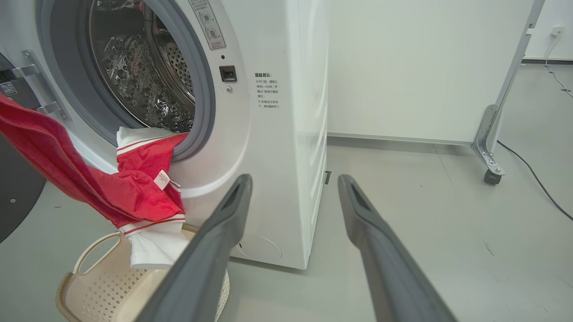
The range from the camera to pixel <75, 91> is three hundred seventy-six millimetres.
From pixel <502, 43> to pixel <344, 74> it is four hundred fifty-nine millimetres.
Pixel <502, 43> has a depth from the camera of six hundred eight millimetres.
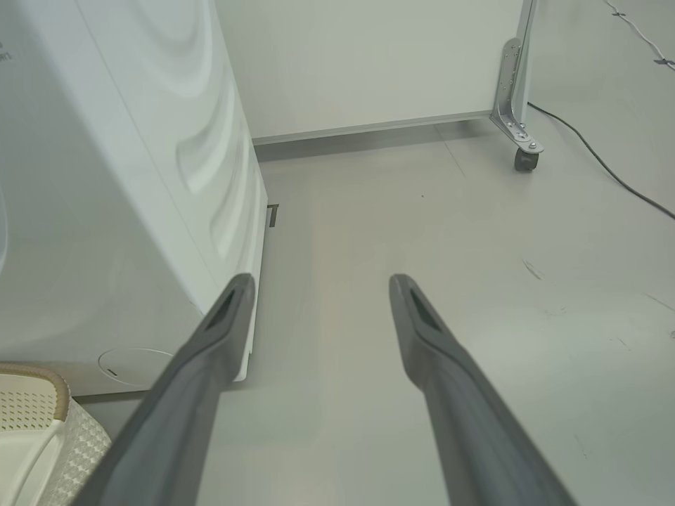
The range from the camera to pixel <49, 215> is two hundred twenty-three millimetres.
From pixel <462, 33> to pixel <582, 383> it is six hundred sixty-one millimetres.
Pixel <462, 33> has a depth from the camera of seven hundred twenty-three millimetres.
